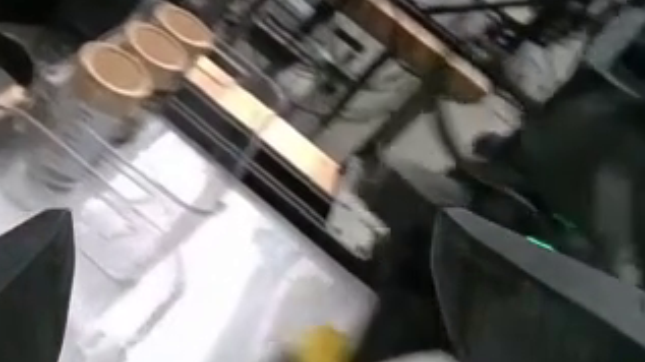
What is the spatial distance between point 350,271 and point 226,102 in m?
0.24

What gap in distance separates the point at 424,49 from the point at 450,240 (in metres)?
1.64

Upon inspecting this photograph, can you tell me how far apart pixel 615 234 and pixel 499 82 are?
155.0cm

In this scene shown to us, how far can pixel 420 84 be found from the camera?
1.77 meters

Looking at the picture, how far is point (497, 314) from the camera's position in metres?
0.09

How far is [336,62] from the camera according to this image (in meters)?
2.86

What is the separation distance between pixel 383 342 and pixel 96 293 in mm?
212

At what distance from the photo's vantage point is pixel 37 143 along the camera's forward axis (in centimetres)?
50.2

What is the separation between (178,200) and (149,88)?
14.9cm

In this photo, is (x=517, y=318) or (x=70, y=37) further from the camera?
(x=70, y=37)

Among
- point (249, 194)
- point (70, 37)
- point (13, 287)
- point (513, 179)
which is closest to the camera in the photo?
point (13, 287)

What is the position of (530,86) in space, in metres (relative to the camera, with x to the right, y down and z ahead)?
(0.560, -0.266, 1.936)

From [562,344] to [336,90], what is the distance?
2765 mm

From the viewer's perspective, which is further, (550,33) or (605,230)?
(550,33)

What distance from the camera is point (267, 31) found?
2681mm

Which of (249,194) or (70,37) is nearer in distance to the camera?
(249,194)

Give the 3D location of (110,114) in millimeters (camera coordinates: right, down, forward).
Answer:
(-160, -49, 479)

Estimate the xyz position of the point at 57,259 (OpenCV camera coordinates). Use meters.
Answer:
(-0.038, 0.011, 0.091)

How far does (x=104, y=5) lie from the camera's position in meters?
1.78

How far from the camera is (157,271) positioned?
53.9cm

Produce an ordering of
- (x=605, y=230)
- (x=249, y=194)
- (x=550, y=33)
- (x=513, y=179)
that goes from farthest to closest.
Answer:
(x=550, y=33) > (x=249, y=194) > (x=513, y=179) > (x=605, y=230)

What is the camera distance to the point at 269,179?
28.43 inches

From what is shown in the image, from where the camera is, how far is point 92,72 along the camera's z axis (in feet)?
1.52
